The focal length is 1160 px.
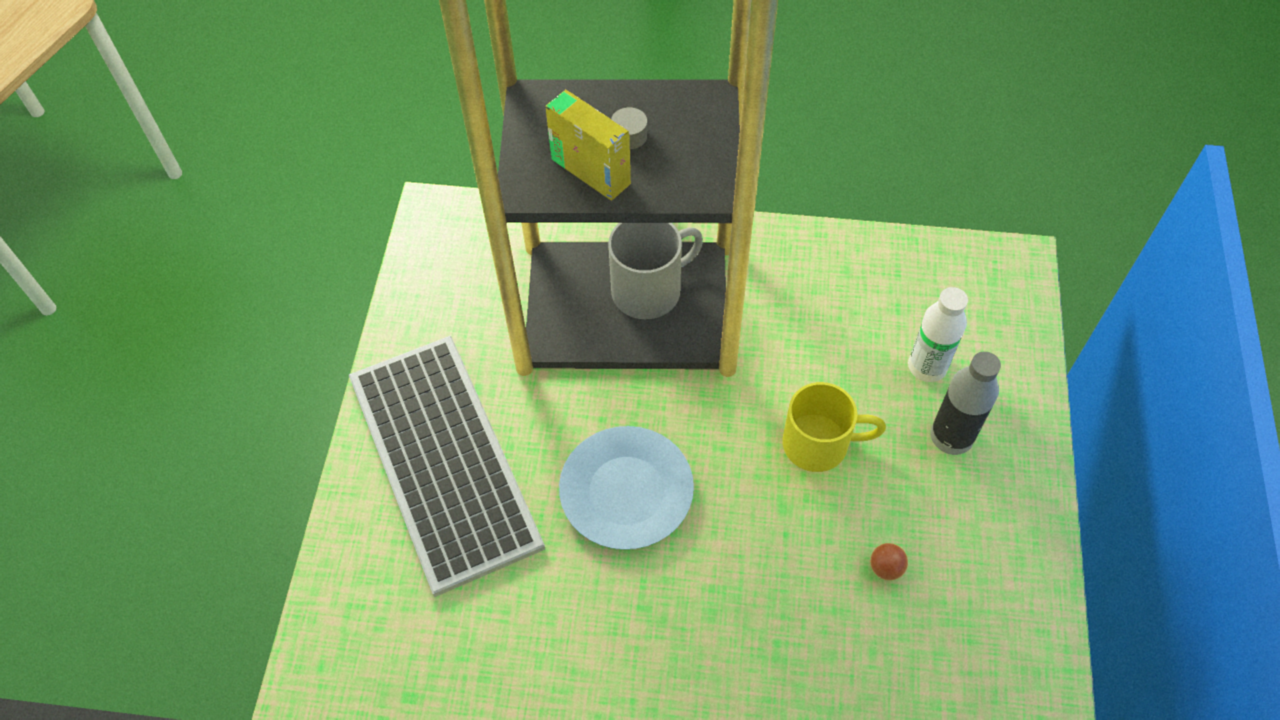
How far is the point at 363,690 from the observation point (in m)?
1.199

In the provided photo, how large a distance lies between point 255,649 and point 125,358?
65.4 cm

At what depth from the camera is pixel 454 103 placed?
2.502 metres

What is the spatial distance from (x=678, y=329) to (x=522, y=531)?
0.316 meters

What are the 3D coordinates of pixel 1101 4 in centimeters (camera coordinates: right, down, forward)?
(105.0, -80.9, 263.2)

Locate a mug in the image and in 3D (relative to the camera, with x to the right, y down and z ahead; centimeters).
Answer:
(824, 422), at (21.5, 7.3, 134.9)

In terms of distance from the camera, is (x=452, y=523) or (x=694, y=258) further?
(x=694, y=258)

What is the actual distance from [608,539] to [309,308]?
1.177 meters

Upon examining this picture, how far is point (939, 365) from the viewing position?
1.346m

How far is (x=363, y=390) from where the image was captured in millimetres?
1364

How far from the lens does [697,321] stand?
4.623 feet

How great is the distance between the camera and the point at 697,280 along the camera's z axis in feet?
4.726

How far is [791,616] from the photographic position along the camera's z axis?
4.047 feet

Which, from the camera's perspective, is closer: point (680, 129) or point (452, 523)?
point (680, 129)

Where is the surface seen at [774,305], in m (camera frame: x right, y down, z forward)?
(0.167, -0.068, 1.439)

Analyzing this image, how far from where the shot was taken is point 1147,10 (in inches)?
103.13

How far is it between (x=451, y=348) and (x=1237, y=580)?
0.889 meters

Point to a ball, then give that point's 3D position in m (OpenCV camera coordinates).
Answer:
(889, 561), at (0.264, 0.213, 1.223)

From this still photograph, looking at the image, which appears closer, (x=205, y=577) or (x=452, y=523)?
(x=452, y=523)
